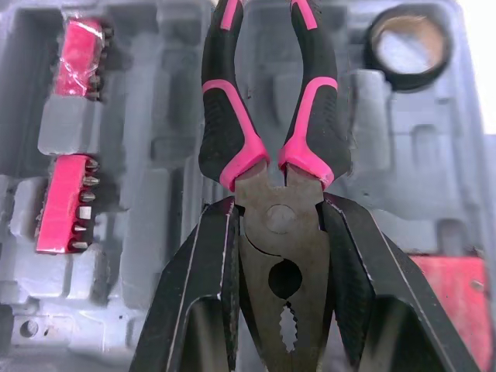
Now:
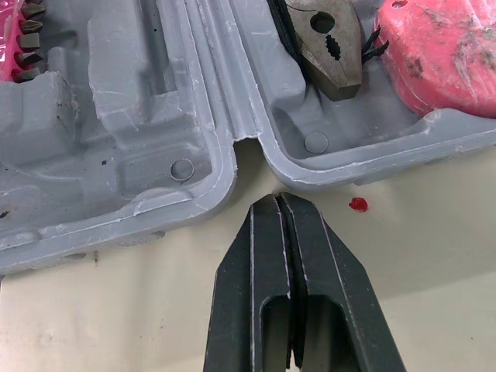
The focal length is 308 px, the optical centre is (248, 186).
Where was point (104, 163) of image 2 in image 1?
[120, 317]
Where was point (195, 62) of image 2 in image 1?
hidden
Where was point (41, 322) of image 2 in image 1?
out of view
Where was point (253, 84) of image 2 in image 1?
hidden
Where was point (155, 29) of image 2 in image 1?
[178, 213]
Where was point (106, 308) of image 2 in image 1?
out of view
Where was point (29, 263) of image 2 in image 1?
out of view
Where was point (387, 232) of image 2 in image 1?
out of view
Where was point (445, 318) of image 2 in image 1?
out of view
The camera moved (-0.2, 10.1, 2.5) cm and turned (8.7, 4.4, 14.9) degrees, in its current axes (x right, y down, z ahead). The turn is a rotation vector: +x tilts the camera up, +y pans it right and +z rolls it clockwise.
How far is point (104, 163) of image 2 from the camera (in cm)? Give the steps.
Match in image 1: (120, 317)
Lens distortion: small
Corrected for the turn = (120, 317) rotated by (-8.7, -4.4, -14.9) degrees = (128, 419)
Disparity in y = 419 - 163 = 256 px
Pixels from centre = 419 - 186 = 233 px
Depth = (focal length · move down - pixels from centre · move ahead) / disparity = (308 · 10.1 - 233 · 2.5) / 256 = (3110.8 - 582.5) / 256 = 2528.3 / 256 = 9.9 cm
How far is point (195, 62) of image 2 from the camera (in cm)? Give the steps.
Match in image 1: hidden, so can't triangulate
Estimated depth ≈ 8.8 cm
